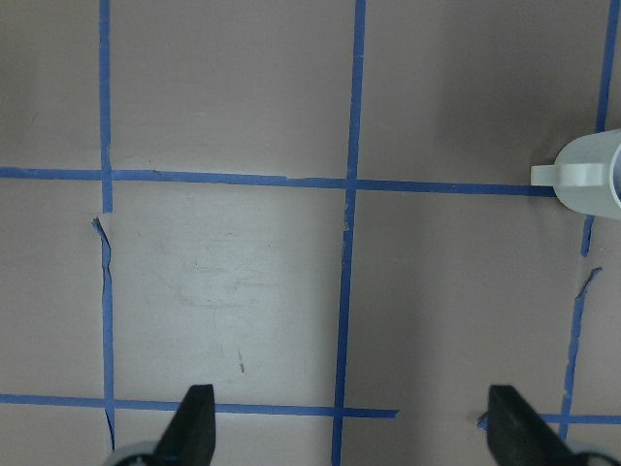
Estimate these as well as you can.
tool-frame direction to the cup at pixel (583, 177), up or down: up
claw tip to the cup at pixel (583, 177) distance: 306 millimetres
